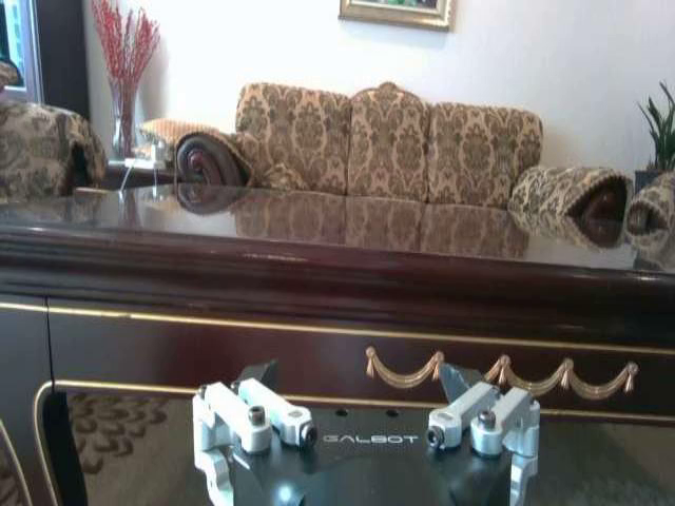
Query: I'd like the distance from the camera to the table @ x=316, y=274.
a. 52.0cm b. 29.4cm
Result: a. 52.0cm
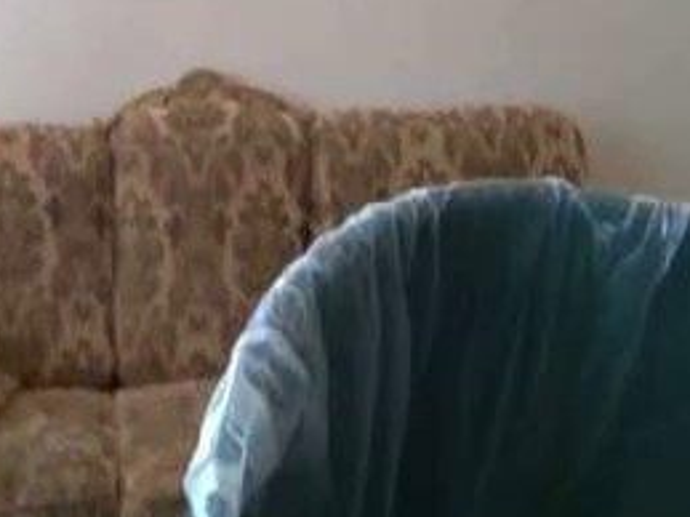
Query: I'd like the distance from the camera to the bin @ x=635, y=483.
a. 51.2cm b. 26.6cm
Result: b. 26.6cm
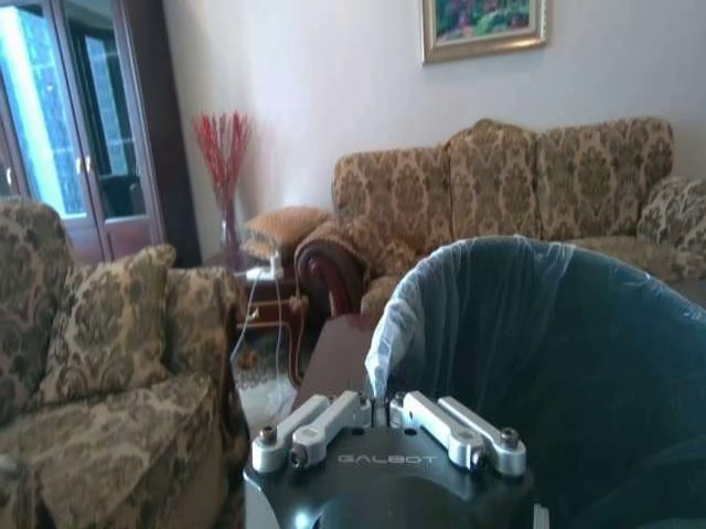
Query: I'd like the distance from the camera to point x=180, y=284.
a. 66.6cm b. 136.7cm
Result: b. 136.7cm
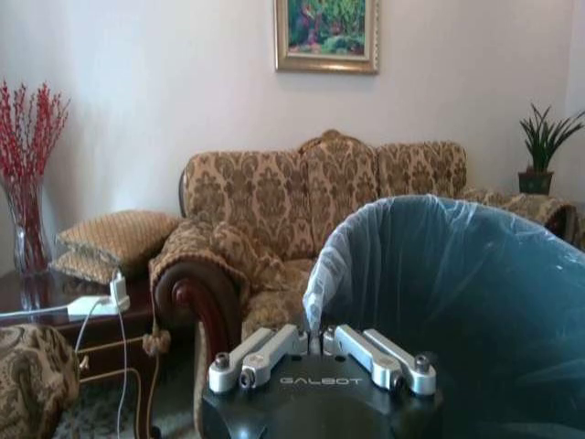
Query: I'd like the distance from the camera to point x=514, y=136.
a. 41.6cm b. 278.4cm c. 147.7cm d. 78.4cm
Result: b. 278.4cm
